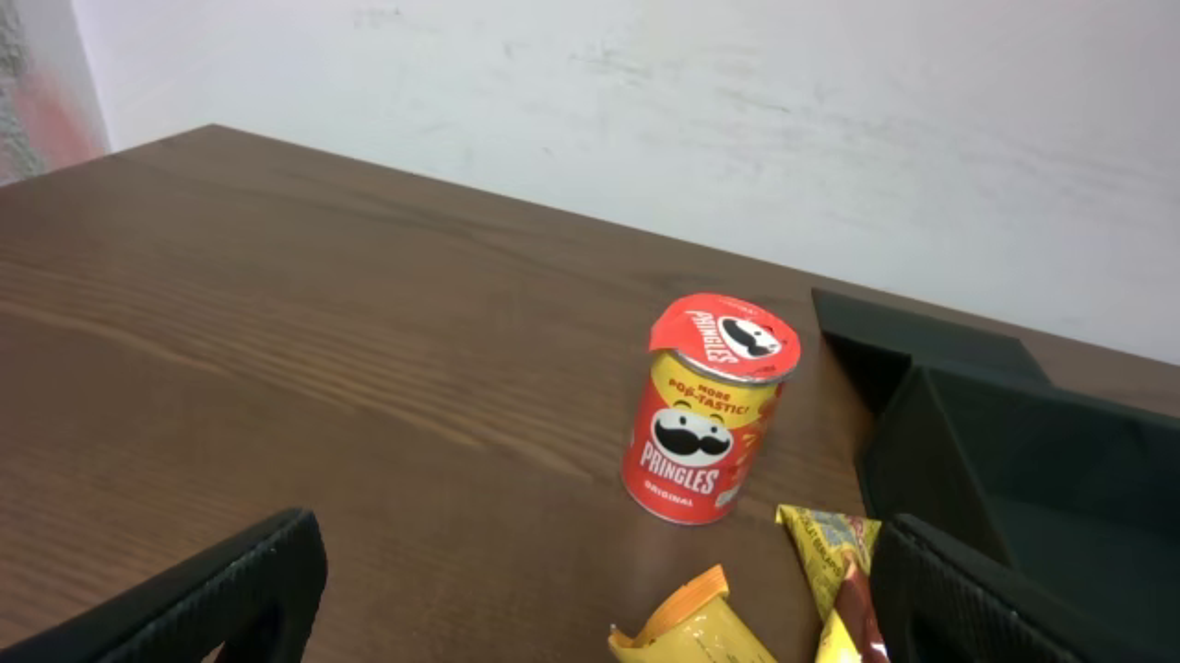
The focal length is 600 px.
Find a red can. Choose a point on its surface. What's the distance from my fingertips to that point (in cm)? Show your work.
Where the fingertips would meet: at (588, 544), depth ≈ 9.5 cm
Red can: at (716, 415), depth ≈ 26.9 cm
Ahead = object depth - fingertip depth = 26.9 - 9.5 = 17.4 cm
Right of the fingertips ≈ 5.6 cm
Down from the fingertips ≈ 0.3 cm
Straight-line distance = sqrt(ahead^2 + right^2 + down^2) = sqrt(17.4^2 + 5.6^2 + 0.3^2) = 18.3 cm
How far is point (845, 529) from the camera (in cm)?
29.1
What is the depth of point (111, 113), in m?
0.718
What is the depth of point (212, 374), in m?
0.342
